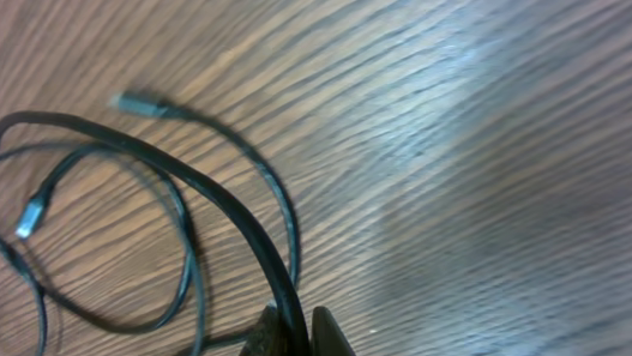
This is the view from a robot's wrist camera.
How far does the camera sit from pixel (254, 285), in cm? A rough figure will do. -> 19cm.
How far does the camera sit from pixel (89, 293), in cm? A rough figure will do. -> 24cm.
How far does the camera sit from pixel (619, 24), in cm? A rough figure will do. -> 13cm.
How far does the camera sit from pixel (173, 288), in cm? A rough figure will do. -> 21cm.
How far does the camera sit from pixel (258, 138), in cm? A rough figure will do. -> 18cm.
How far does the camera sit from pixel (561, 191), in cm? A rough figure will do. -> 14cm.
